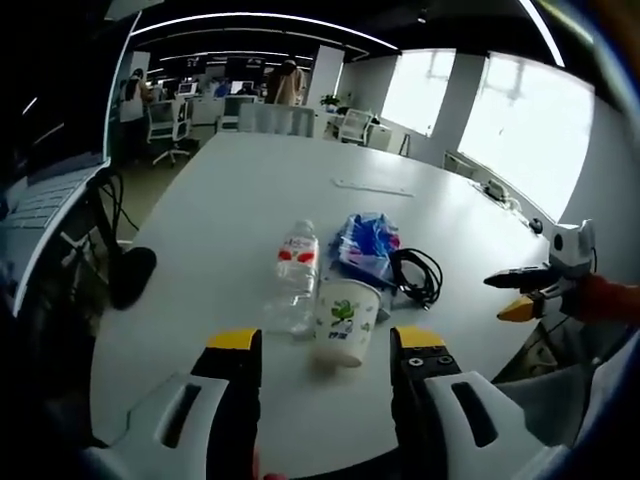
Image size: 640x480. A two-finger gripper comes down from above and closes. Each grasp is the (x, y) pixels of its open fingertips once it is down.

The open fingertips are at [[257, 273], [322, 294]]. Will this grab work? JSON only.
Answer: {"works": false, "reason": "off_balance"}

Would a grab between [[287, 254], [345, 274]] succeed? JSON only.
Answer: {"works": false, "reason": "finger_hits_object"}

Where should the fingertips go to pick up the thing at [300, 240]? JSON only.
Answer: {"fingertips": [[274, 252], [324, 261]]}

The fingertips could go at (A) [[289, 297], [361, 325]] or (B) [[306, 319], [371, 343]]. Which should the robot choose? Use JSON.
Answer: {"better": "B", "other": "finger_hits_object"}

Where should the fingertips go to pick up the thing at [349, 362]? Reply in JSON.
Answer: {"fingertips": [[303, 305], [376, 345]]}

